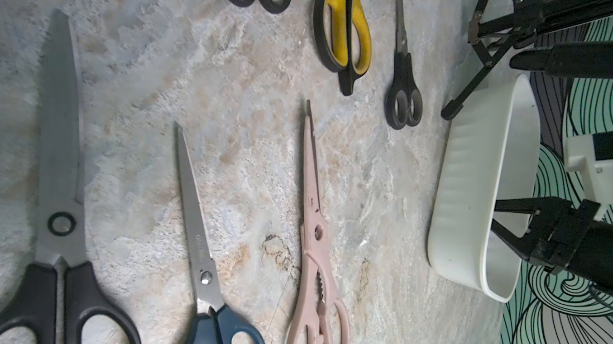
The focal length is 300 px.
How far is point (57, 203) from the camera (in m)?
0.129
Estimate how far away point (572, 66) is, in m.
0.315
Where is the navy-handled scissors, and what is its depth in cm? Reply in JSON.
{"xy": [214, 327], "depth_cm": 18.1}
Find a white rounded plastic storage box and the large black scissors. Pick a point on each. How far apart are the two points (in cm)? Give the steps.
White rounded plastic storage box: at (491, 150), depth ~ 32.2 cm
Large black scissors: at (271, 5), depth ~ 19.0 cm
Offset across the image ~ 23.9 cm
Depth offset = 32.2 - 19.0 = 13.2 cm
Distance = sqrt(offset across the image**2 + depth offset**2) = sqrt(23.9**2 + 13.2**2) = 27.3 cm
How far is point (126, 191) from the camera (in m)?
0.151
